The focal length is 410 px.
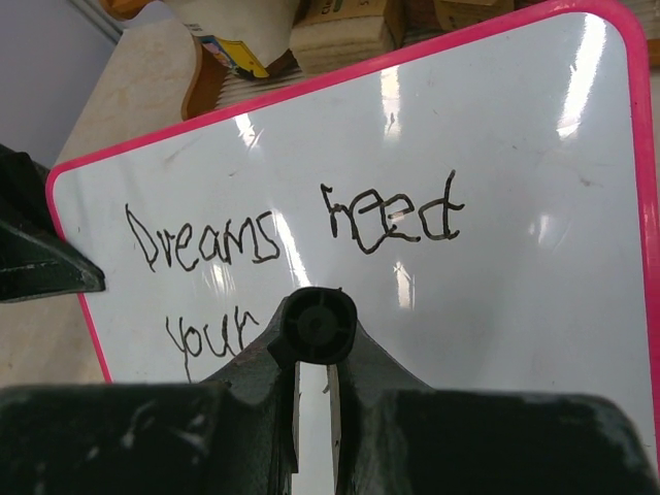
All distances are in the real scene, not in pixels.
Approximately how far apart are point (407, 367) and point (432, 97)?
129 millimetres

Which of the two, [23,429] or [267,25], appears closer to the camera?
[23,429]

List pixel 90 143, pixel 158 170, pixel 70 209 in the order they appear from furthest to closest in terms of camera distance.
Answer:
pixel 90 143, pixel 70 209, pixel 158 170

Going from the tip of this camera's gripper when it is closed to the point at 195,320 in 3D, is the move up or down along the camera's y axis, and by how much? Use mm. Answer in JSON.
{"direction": "down", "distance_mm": 24}

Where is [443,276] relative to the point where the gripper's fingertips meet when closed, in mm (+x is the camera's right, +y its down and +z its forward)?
(57, -8, 39)

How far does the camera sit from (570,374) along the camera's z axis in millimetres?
175

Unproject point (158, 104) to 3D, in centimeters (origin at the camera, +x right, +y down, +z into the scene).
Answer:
(-25.7, -21.8, 59.8)

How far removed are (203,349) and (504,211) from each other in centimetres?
19.5

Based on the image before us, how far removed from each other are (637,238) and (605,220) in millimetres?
13

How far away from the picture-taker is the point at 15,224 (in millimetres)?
272

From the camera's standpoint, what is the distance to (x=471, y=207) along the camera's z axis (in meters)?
0.176

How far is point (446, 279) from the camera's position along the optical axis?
0.615 feet

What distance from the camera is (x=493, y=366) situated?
187mm

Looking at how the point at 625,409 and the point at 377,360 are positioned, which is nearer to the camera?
the point at 377,360

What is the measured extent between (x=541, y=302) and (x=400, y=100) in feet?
0.353

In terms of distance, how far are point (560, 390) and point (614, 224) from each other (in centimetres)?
7.6

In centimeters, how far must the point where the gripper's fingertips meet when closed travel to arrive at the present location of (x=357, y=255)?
5.9

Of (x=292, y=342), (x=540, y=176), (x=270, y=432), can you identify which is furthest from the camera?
(x=540, y=176)

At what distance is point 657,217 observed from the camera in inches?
5.92

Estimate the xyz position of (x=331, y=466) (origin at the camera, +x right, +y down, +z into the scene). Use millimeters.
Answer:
(1, 127, 236)

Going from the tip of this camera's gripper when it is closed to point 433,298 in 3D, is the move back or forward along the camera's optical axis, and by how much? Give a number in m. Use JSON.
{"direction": "forward", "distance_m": 0.043}

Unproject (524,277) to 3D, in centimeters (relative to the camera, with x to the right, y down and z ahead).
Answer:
(8.4, 1.2, 17.4)

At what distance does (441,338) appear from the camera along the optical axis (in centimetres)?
19.4

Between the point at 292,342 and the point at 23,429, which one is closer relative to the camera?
the point at 23,429

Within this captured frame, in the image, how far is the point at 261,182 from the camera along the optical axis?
0.215m

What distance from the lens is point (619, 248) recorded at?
0.158 metres

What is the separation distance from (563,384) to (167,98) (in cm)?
61.0
